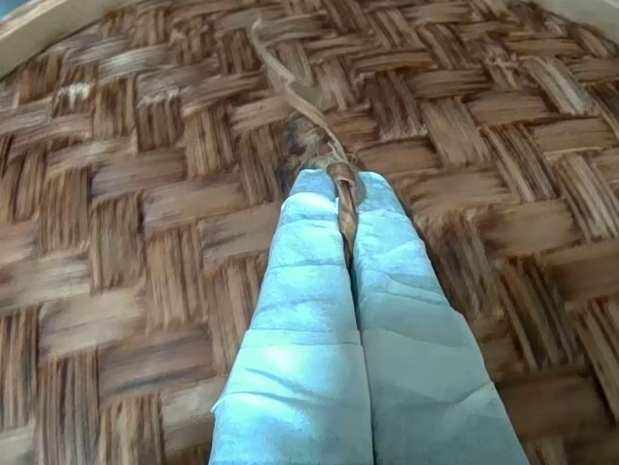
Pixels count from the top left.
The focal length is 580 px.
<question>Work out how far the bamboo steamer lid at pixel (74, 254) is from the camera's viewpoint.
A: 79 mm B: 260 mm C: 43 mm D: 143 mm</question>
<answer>D</answer>
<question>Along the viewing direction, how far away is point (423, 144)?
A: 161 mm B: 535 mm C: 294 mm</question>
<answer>A</answer>
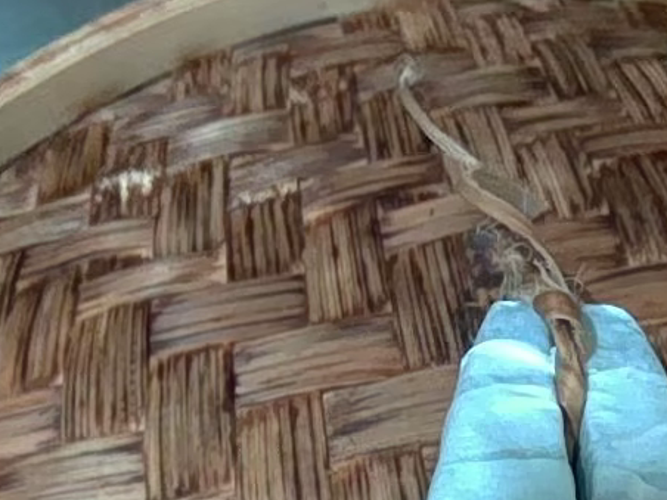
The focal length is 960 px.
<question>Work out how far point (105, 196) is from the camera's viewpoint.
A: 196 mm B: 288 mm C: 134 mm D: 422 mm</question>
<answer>A</answer>
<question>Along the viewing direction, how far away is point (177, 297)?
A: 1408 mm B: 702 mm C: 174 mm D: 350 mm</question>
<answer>C</answer>
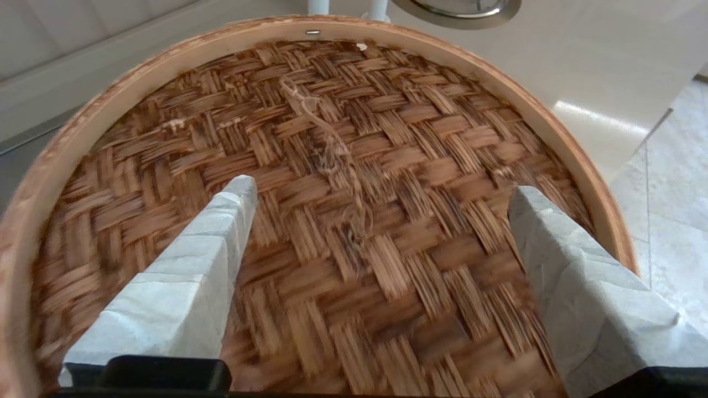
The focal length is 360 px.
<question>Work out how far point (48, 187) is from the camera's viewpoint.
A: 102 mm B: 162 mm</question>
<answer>B</answer>
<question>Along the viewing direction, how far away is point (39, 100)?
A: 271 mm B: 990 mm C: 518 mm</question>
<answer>C</answer>
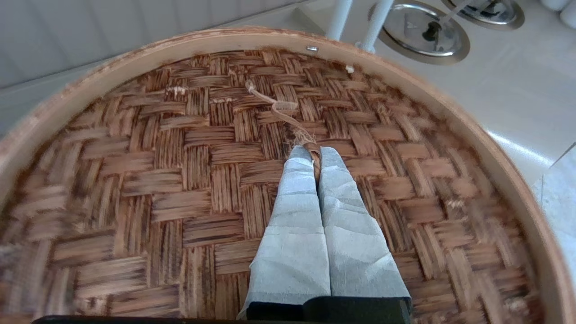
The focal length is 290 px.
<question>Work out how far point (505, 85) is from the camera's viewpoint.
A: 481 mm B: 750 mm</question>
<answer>B</answer>
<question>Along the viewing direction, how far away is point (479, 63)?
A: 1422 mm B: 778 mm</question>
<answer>B</answer>
